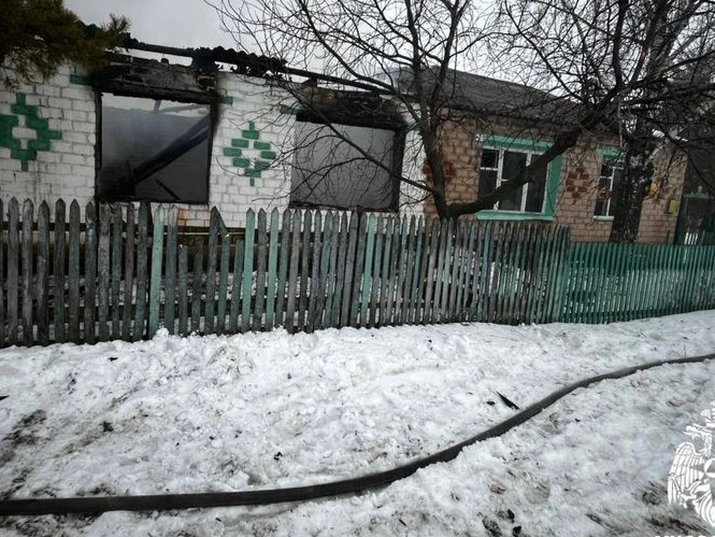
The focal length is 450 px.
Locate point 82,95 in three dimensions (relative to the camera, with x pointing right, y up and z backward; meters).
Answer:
(-4.52, 2.82, -7.25)

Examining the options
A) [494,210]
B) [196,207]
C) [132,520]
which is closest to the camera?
[132,520]

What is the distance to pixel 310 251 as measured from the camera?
5.00 metres

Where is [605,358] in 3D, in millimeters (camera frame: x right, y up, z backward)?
(2858, -1057, -5288)

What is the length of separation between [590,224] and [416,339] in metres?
9.74

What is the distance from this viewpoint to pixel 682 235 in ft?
48.8

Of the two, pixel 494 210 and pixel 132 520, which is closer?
pixel 132 520

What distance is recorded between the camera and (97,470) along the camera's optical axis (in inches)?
97.7

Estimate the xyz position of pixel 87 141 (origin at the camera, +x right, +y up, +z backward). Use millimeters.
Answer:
(-4507, 2099, -7347)

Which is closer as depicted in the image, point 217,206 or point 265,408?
point 265,408

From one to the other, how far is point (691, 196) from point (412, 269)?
17.5 m

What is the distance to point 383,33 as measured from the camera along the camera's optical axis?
6.58 meters

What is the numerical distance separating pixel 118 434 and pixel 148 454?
0.36 m

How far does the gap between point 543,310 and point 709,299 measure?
461 cm

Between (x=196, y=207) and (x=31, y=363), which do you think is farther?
(x=196, y=207)

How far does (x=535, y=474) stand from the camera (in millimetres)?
2885

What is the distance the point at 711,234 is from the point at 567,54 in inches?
428

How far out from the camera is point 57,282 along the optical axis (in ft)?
12.7

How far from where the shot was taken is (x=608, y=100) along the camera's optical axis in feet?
19.6

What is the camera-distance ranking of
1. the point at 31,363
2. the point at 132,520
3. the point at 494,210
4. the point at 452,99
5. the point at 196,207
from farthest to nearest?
1. the point at 494,210
2. the point at 196,207
3. the point at 452,99
4. the point at 31,363
5. the point at 132,520

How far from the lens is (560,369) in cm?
483

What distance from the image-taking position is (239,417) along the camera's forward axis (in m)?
3.27

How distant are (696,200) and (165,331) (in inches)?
1119
